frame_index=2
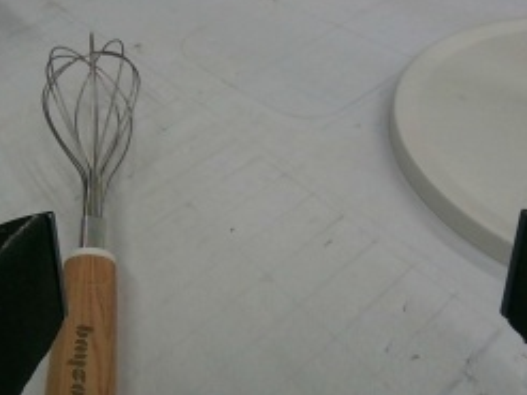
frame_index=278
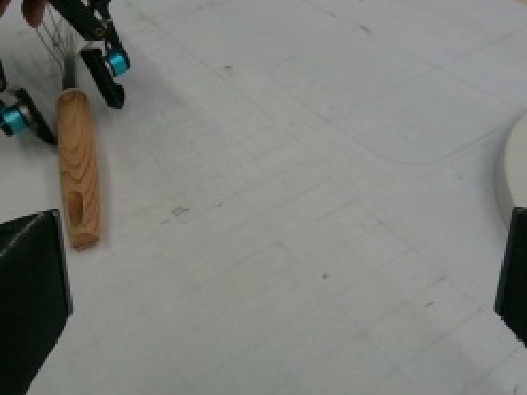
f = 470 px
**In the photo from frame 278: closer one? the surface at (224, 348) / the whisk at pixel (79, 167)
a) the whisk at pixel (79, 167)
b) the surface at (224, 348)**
b)

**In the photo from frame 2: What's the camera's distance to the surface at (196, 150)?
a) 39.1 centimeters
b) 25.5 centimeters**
b)

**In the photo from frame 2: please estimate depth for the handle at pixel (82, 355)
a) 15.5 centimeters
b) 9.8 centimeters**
a)

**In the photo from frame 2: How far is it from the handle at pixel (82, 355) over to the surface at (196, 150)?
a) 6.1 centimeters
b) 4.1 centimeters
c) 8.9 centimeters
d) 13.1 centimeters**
d)

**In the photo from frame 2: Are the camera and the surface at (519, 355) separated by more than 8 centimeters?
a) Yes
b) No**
a)

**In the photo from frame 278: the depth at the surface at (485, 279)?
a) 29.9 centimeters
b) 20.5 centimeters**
b)

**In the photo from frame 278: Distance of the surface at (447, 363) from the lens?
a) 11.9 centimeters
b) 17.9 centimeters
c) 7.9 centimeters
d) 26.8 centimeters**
b)

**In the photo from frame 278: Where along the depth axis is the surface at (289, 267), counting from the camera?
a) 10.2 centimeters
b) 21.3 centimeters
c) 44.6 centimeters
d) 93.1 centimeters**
b)

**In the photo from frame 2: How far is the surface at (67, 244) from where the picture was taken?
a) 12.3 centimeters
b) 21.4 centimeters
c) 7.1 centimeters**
b)

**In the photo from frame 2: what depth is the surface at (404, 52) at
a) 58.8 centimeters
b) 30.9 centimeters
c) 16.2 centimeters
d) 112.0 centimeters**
b)

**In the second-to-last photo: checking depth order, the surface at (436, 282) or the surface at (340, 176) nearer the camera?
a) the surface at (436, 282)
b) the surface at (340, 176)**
a)

